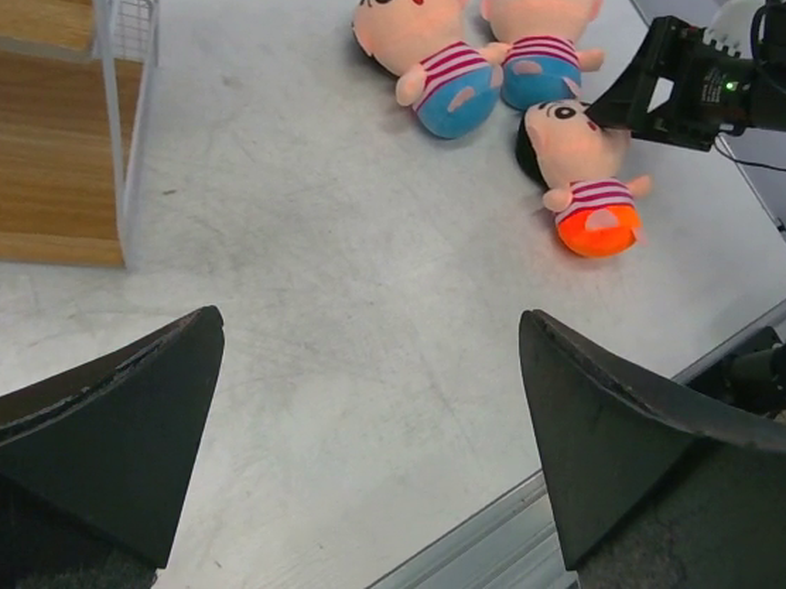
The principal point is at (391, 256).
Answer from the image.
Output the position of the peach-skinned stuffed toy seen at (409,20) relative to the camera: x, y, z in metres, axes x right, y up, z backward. (0.016, 0.218, -0.513)
